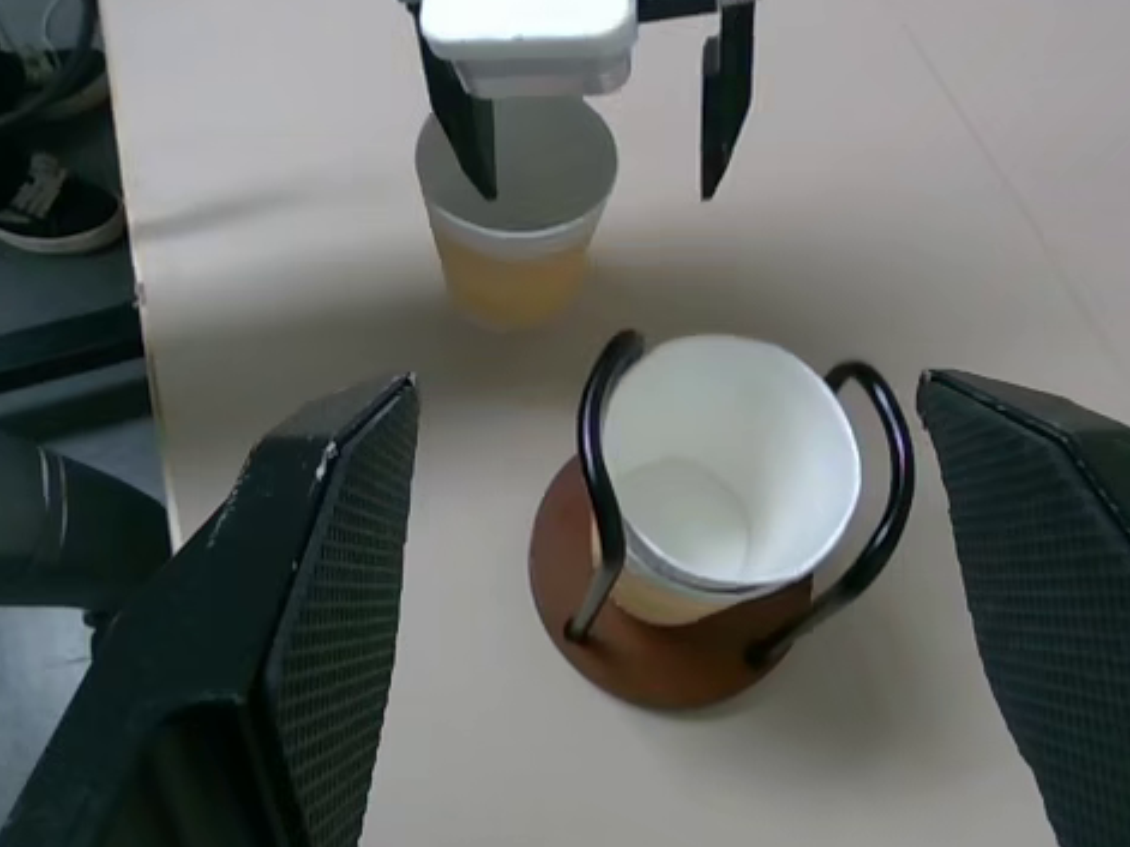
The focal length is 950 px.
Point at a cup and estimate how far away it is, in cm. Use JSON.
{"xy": [512, 250], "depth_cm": 32.5}
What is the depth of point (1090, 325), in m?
0.41
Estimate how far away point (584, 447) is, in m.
0.24
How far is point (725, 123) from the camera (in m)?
0.27
